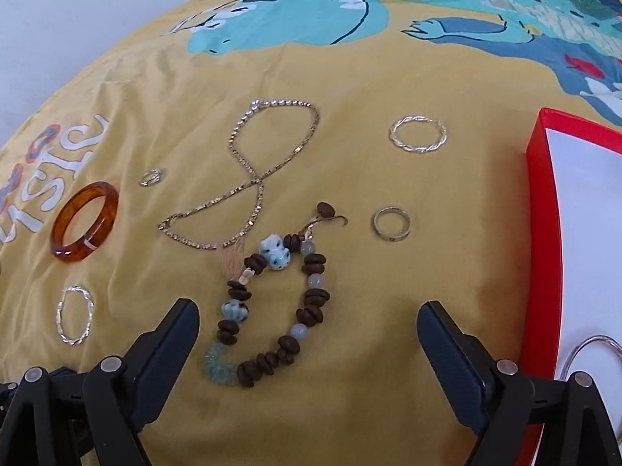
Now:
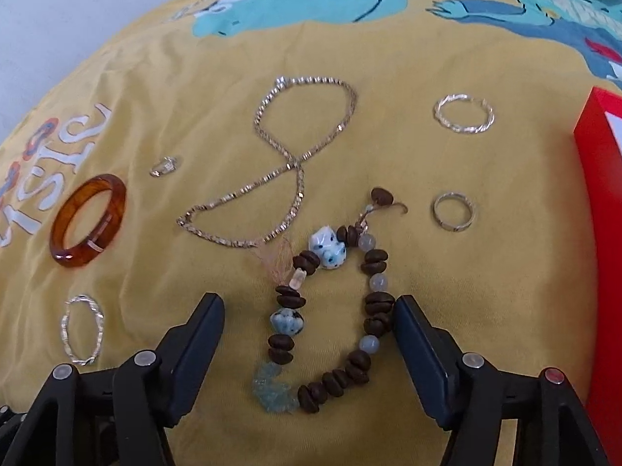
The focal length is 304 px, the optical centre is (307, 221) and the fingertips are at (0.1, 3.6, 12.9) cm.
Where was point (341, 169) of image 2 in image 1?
[296, 185]
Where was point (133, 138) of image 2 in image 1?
[126, 150]
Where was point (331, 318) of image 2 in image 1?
[273, 310]
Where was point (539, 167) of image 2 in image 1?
[481, 184]
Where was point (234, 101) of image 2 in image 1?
[215, 120]
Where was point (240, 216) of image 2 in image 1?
[208, 223]
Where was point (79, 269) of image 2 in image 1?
[75, 264]
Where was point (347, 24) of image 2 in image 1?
[325, 46]
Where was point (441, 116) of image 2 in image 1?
[395, 136]
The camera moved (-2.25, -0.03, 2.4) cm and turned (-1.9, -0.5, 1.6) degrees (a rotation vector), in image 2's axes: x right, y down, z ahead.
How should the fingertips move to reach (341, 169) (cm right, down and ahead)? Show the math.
In image 1: (296, 185)
Lens distortion: small
Without the rotation = (296, 185) rotated by (1.9, 0.5, -1.6) degrees = (297, 175)
Shift in x = 297 - 341 = -44 px
Pixels from centre = 297 - 307 = -10 px
Depth = (focal length * move right - pixels from centre * move ahead) / shift = (304 * (-2.25) - (-10) * 2.4) / (-44) = (-684 - (-24)) / (-44) = -660 / (-44) = 15.0 cm
Right of the camera = (x - centre x) * depth / focal length = (341 - 307) * 15.0 / 304 = 1.7 cm
Down from the camera = (y - centre y) * depth / focal length = (169 - 221) * 15.0 / 304 = -2.6 cm
Offset = (right, down, depth) - fingertips = (1.7, -2.6, 15.0) - (0.1, 3.6, 12.9) = (1.6, -6.2, 2.1) cm
Would the fingertips close on that exact spot? no
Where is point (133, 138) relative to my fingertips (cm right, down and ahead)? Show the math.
In image 1: (126, 150)
Lens distortion: too large to triangulate
Depth: about 21.2 cm
Right of the camera: about -14.2 cm
Down from the camera: about -6.7 cm
Offset = (right, down, depth) - fingertips = (-14.2, -6.7, 21.2) - (0.1, 3.6, 12.9) = (-14.3, -10.3, 8.3) cm
Would the fingertips close on that exact spot? no
